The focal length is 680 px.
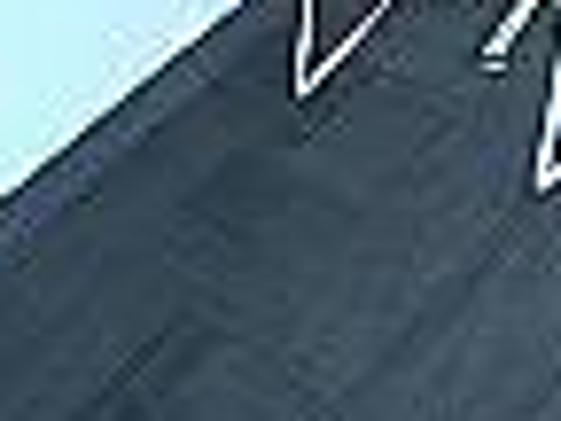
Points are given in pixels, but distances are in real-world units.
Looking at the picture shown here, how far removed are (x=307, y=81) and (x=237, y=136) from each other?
7.61 inches

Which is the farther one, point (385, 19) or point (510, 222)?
point (385, 19)

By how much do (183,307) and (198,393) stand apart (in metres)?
0.161

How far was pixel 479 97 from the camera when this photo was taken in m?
1.314

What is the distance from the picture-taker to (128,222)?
1244mm

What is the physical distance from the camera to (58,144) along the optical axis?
1.288m

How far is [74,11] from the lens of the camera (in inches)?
48.31

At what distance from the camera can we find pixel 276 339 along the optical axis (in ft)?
3.366

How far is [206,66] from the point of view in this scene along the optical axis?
57.76 inches

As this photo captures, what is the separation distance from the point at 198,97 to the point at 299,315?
611 millimetres

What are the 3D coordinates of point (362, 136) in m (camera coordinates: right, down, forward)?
(0.150, -0.135, 1.292)

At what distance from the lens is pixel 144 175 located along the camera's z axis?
1322 millimetres

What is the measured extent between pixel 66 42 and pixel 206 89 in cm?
33.4

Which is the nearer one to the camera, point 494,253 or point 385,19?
point 494,253

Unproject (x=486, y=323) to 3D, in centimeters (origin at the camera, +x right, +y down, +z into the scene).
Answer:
(29.7, 16.4, 99.3)

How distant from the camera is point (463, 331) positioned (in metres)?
0.991

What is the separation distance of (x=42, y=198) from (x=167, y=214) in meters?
0.241

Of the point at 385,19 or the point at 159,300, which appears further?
the point at 385,19

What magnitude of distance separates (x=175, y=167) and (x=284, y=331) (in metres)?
0.446

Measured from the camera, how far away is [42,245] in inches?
48.69

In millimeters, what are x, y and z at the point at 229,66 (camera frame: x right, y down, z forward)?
(-113, -312, 1513)
